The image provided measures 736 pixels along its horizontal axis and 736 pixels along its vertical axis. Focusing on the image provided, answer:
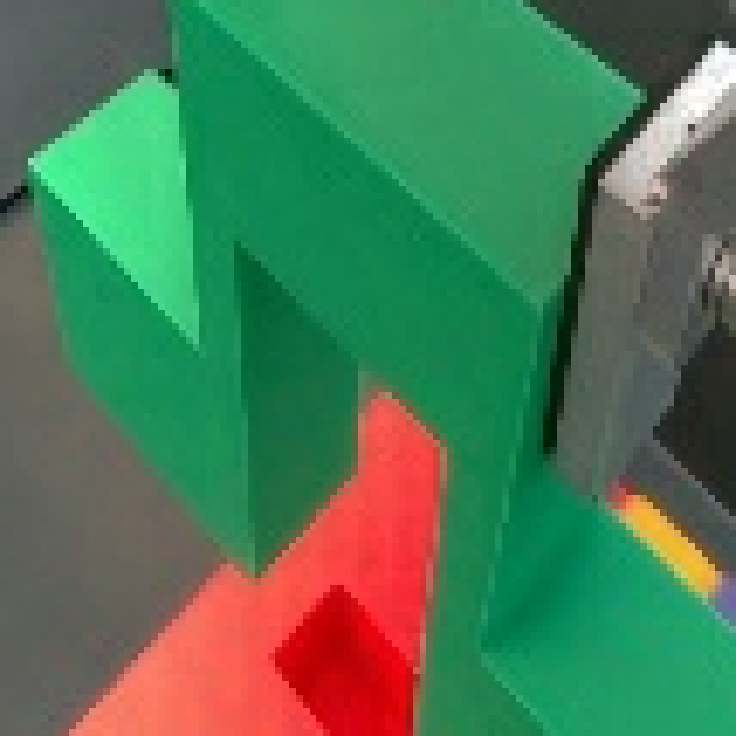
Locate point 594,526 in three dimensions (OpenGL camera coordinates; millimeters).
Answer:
(36, -19, -171)

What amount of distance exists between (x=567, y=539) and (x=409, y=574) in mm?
226

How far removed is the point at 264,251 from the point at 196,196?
0.65 inches

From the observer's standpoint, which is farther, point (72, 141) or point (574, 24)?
point (574, 24)

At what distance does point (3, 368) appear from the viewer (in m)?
0.49

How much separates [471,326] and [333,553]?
0.892 ft

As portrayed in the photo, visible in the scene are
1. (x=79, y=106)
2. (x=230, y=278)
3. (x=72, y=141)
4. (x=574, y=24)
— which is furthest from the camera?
(x=79, y=106)

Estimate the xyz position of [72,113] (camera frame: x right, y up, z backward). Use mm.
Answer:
(-150, 96, -550)

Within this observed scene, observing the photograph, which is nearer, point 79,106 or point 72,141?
point 72,141

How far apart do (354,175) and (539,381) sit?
0.096ft

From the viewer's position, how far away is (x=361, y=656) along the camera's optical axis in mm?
405

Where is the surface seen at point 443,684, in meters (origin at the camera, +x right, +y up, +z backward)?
(0.012, -0.038, -0.170)

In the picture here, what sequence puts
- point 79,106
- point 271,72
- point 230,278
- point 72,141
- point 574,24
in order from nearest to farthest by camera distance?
1. point 271,72
2. point 230,278
3. point 72,141
4. point 574,24
5. point 79,106

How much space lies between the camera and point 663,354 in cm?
11.6

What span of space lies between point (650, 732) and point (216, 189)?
0.09 m

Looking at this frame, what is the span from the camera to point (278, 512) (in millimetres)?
207

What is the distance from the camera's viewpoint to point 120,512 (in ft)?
1.50

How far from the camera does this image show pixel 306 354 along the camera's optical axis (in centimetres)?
19.0

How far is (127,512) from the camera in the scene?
45.8 cm

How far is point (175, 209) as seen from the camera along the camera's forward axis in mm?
203

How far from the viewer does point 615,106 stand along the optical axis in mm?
132

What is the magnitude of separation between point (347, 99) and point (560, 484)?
0.05 metres
